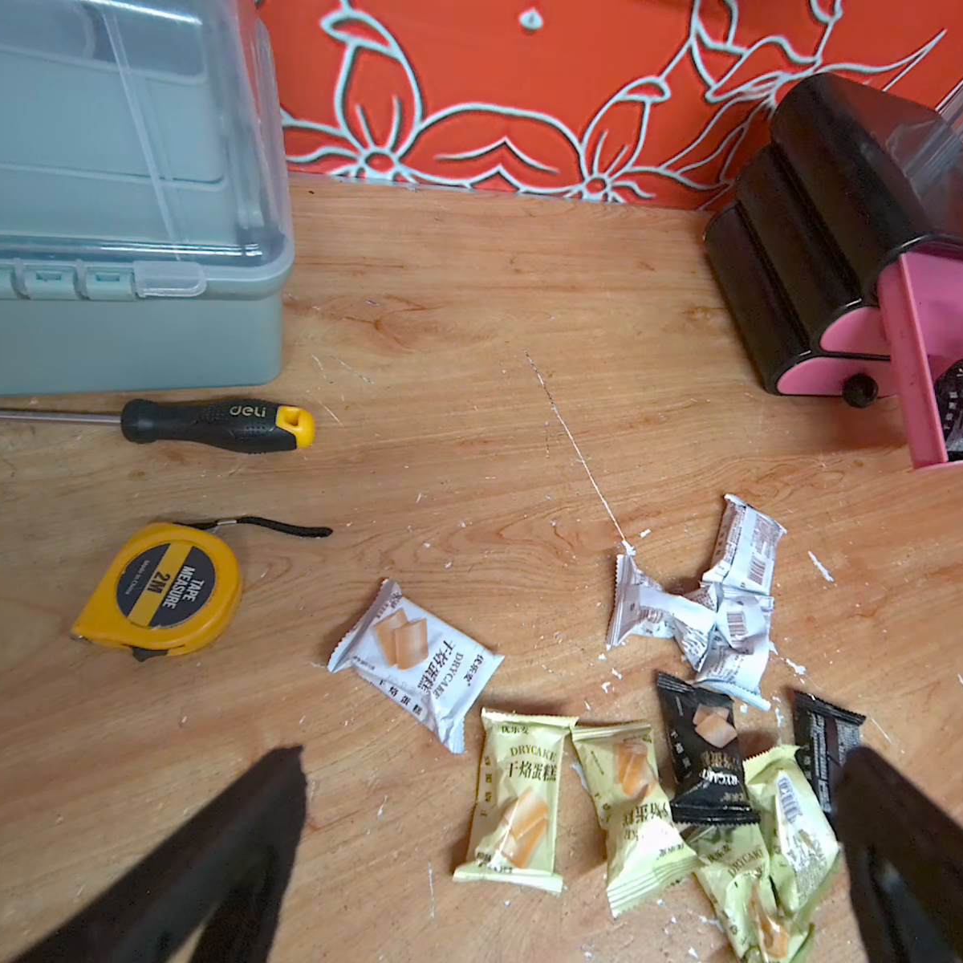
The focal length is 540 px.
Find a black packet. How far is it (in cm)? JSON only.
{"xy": [709, 767], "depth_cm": 29.6}
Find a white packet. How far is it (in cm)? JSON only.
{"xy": [420, 660], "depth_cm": 29.5}
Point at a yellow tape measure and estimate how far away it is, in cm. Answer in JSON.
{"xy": [163, 603], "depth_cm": 26.5}
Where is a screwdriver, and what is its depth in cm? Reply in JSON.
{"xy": [253, 426], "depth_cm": 32.0}
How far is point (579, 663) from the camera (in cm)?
33.9
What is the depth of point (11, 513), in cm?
27.8
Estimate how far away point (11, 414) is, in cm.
29.8
